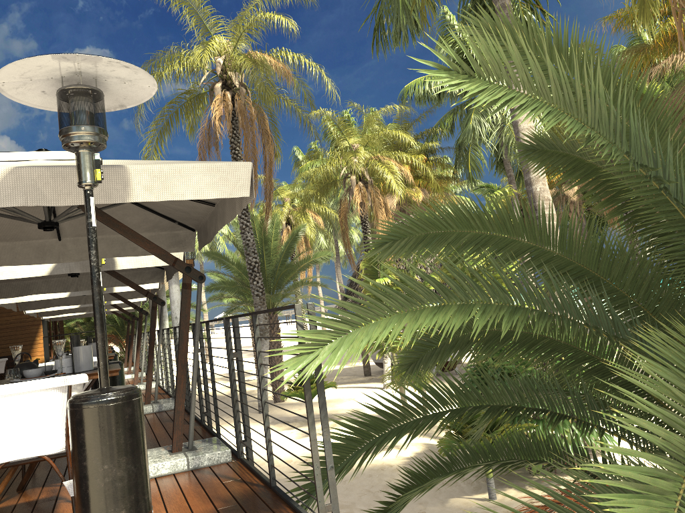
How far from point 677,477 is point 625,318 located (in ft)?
5.92

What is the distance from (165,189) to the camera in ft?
10.8

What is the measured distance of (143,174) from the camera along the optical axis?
327cm

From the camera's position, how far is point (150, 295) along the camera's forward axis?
7.52 m

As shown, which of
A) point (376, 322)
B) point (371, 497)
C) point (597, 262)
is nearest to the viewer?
point (376, 322)

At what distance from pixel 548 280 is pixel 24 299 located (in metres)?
7.59

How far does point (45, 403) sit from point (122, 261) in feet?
11.6

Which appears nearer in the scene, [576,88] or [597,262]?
[576,88]

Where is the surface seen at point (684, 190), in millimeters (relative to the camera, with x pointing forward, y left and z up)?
(2658, -1533, 244)

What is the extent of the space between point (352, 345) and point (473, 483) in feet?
24.1

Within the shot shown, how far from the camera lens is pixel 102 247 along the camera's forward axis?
5376 mm

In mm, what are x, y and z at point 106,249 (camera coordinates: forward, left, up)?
(5390, 2143, -39)

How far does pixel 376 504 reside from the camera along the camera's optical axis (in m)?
8.49

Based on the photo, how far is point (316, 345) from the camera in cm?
257

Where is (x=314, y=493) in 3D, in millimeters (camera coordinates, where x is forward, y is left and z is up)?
(3128, 146, -1311)

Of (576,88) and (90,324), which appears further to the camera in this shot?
(90,324)

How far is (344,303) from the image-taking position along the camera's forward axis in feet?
8.63

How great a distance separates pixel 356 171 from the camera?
61.3ft

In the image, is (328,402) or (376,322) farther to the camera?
(328,402)

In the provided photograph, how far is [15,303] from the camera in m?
10.8

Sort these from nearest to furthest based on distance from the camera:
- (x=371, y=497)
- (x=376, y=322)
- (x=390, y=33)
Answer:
(x=376, y=322) < (x=371, y=497) < (x=390, y=33)

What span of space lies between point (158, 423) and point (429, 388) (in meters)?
3.96

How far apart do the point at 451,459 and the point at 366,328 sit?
5.30ft
